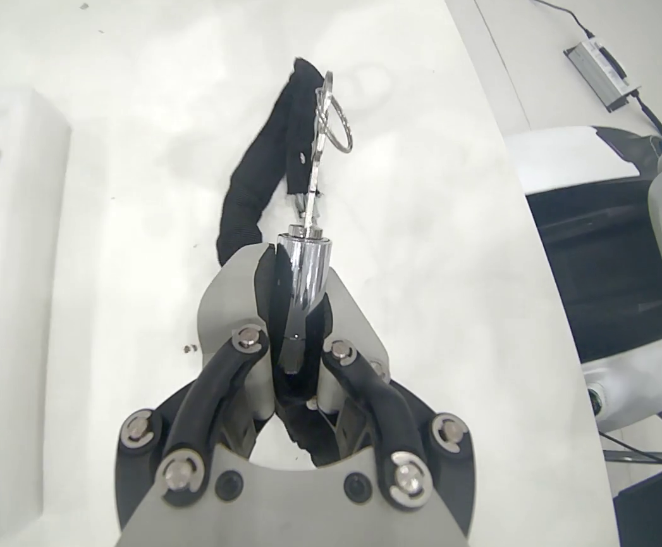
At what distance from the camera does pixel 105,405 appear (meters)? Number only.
0.186
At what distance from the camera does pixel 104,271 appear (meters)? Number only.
0.204
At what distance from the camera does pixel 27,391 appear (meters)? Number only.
0.169
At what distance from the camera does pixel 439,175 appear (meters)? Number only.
0.264
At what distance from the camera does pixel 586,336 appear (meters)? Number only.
0.564
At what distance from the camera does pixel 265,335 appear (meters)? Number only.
0.087
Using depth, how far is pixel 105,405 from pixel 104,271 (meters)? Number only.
0.095
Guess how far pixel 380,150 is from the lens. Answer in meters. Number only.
0.261
